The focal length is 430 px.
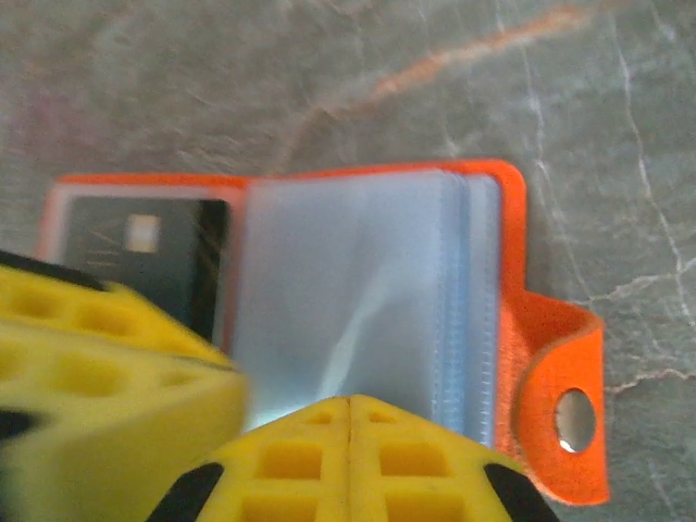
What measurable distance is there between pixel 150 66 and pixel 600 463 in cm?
19.0

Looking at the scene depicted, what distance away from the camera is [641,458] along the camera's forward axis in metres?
0.08

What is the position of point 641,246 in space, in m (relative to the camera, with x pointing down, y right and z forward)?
(-0.002, 0.060, 0.087)

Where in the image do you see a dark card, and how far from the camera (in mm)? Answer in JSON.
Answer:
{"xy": [143, 256], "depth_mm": 126}

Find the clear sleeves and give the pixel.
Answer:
[348, 283]

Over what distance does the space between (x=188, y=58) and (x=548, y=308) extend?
0.483 feet

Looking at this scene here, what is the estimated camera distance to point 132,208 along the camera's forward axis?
0.13 meters

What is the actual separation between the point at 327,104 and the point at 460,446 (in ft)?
0.32

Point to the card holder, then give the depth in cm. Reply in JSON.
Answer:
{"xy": [511, 327], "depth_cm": 9.2}

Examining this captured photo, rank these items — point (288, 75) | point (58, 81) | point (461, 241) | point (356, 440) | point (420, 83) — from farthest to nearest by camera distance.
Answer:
point (58, 81), point (288, 75), point (420, 83), point (461, 241), point (356, 440)

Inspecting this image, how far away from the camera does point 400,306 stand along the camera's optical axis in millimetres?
93

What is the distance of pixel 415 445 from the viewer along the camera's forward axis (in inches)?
2.82

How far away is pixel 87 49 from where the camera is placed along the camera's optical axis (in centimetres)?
18.5

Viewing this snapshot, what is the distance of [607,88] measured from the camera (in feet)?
0.31

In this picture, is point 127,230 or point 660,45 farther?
point 127,230

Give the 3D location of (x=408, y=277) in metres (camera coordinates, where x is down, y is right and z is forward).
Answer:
(0.004, 0.012, 0.093)

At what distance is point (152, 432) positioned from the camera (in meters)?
0.06

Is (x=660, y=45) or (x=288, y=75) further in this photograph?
(x=288, y=75)

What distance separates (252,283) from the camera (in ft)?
0.36

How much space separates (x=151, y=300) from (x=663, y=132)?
13.3cm
